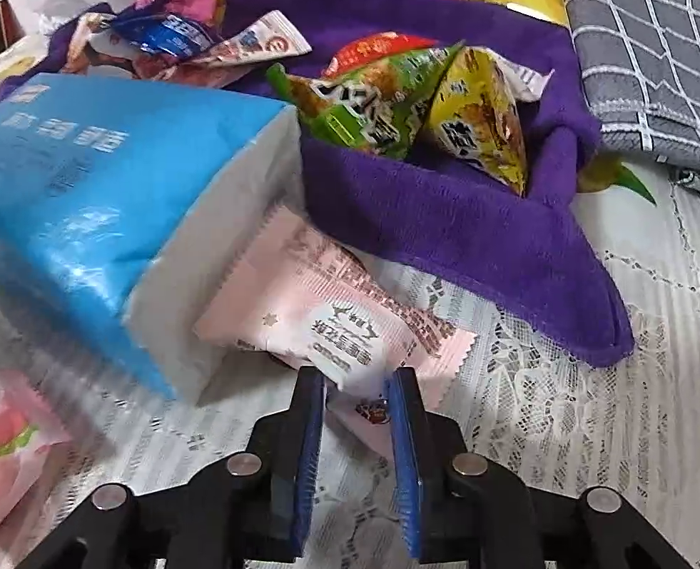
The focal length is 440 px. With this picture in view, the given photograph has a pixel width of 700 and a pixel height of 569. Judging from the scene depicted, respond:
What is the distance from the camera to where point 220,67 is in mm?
223

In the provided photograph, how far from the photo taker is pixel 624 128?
0.183 m

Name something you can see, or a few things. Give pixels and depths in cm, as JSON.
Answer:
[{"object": "pale pink snack sachet", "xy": [319, 310], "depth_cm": 12.7}, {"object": "tissue pack", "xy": [90, 203], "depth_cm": 10.2}]

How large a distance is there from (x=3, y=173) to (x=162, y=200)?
0.245 feet

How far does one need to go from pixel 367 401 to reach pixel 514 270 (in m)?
0.065

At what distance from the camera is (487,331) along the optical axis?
147mm

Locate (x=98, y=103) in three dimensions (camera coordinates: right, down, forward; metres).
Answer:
(-0.092, -0.065, 0.131)

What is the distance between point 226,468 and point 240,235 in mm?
72

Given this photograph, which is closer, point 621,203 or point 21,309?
point 21,309

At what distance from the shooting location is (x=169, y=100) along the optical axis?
13.0cm

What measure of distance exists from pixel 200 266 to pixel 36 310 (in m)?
0.093

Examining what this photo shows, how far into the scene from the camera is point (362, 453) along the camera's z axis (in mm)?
124

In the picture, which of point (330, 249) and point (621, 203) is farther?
point (621, 203)

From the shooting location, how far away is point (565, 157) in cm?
15.3

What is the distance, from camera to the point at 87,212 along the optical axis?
0.101m

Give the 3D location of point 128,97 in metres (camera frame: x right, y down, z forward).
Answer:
(-0.079, -0.066, 0.133)

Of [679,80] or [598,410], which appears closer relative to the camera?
[598,410]

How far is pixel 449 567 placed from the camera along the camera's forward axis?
10.3 cm
